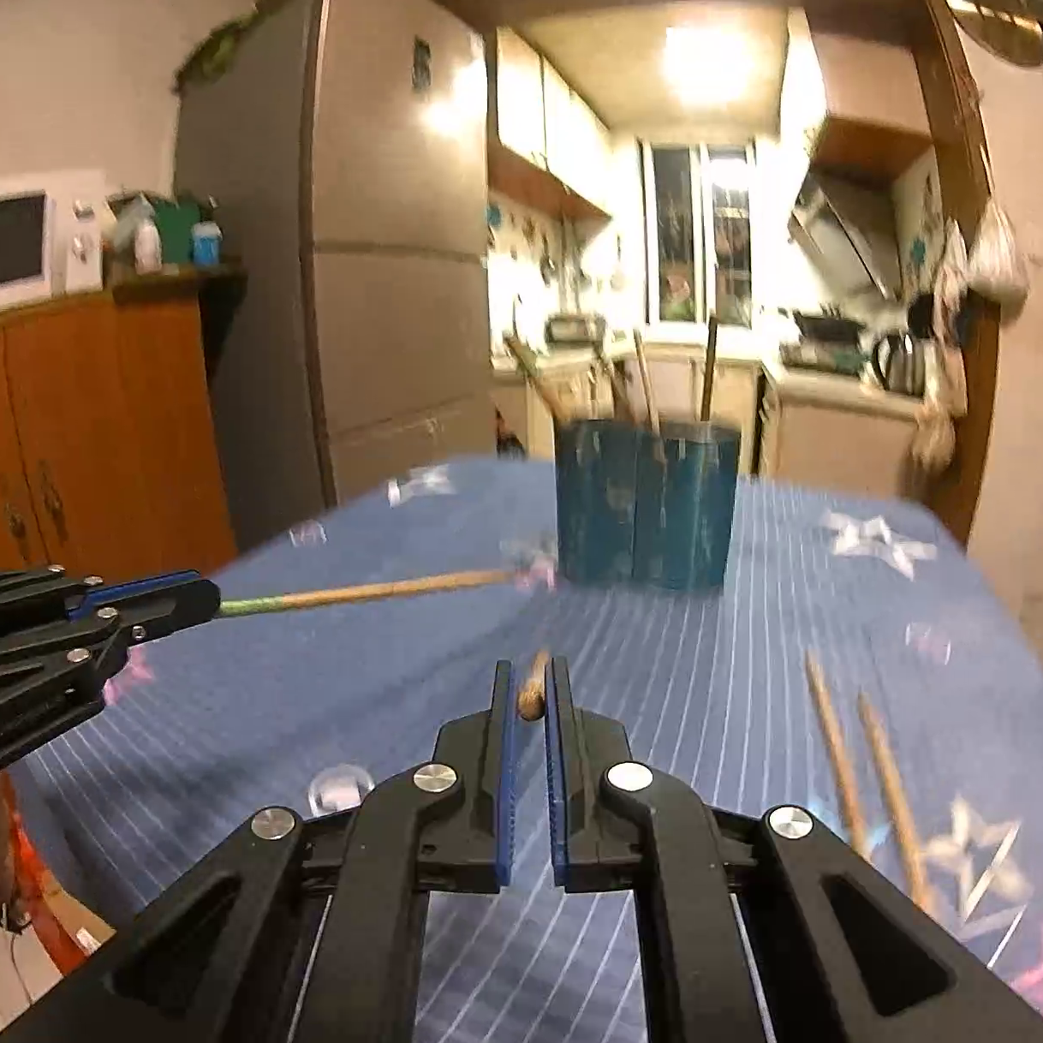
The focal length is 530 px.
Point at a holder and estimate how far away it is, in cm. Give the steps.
Location: (646, 509)
Edges: (556, 501), (735, 510)
Size in pixels = sqrt((735 - 556)^2 + (510 - 501)^2) = 179 px
Actual size: about 14.5 cm
Depth = focal length * actual size / size in pixels = 530 * 14.5 / 179 = 42.9 cm
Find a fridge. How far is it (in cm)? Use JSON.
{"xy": [393, 278], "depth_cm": 91.5}
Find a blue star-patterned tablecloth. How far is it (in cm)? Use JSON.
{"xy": [701, 724], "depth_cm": 28.0}
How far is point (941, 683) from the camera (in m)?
0.28
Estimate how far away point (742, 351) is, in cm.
274.2
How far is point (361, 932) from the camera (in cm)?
4.3
